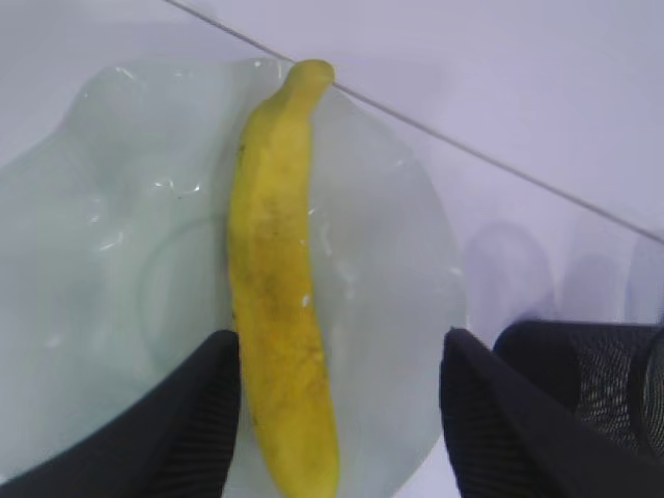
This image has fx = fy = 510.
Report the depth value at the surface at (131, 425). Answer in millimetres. 79mm.
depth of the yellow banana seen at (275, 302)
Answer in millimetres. 244mm.
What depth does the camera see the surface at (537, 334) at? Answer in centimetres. 31.9cm.
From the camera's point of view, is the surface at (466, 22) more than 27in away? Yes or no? No.
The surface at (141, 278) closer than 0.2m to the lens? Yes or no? No.
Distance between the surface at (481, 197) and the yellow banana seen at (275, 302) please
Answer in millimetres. 183mm.
